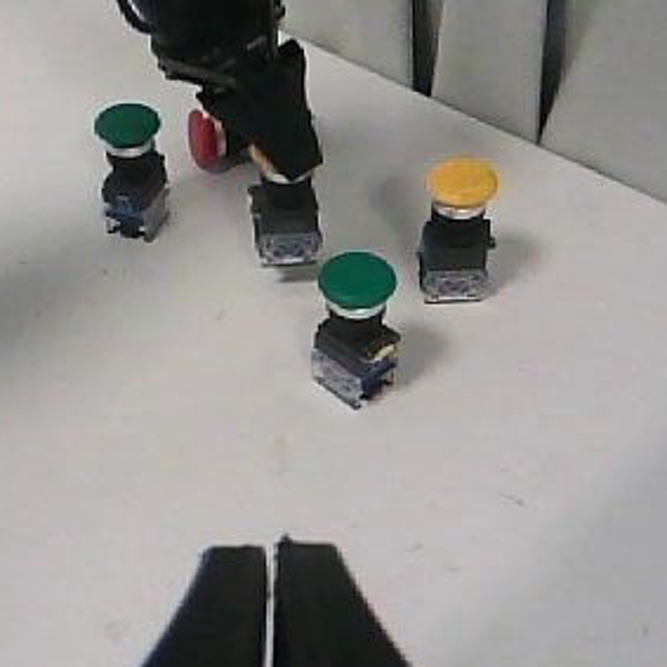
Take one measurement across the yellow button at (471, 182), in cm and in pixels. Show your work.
Physical span ≈ 3.6 cm
Opposite edges: (427, 182), (496, 182)
Span in pixels = 496 - 427 = 69 px
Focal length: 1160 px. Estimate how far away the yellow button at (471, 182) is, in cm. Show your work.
Depth = focal length × physical span / span in pixels = 1160 × 3.6 / 69 = 60.5 cm
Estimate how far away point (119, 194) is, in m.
0.688
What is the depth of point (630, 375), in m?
0.622
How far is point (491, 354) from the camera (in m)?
0.635
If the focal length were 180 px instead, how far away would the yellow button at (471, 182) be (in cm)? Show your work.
Depth = focal length × physical span / span in pixels = 180 × 3.6 / 69 = 9.4 cm
